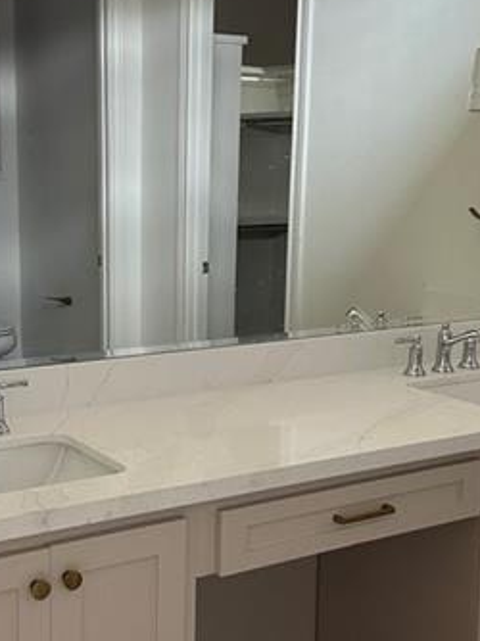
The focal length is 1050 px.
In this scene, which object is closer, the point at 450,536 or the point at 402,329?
the point at 450,536

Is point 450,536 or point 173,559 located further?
point 450,536

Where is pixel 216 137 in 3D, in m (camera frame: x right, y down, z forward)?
(-0.05, -0.40, 2.34)

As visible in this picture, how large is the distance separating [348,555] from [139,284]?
874 mm

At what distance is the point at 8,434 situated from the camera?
1.98 meters

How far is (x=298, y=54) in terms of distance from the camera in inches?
96.8

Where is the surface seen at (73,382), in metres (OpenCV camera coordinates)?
(-0.35, 0.13, 2.18)

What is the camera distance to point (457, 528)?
225 cm

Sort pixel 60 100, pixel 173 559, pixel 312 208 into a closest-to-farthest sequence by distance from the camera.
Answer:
1. pixel 173 559
2. pixel 60 100
3. pixel 312 208

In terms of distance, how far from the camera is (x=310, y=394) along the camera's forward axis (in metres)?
2.36

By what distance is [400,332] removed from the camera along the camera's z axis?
2.71m

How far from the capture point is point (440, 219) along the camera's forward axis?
281cm

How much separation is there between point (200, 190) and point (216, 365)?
392 millimetres

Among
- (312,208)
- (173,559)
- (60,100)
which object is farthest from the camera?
(312,208)

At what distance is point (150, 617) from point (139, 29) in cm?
119

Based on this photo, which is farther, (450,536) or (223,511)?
(450,536)

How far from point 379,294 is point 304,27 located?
678 millimetres

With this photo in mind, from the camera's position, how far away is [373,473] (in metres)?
1.99

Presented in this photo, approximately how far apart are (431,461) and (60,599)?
807mm

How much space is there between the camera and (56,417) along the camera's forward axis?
6.94 ft

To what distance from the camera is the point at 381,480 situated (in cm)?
200

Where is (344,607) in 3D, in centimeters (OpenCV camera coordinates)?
(26, 72, 261)

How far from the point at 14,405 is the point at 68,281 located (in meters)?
0.28
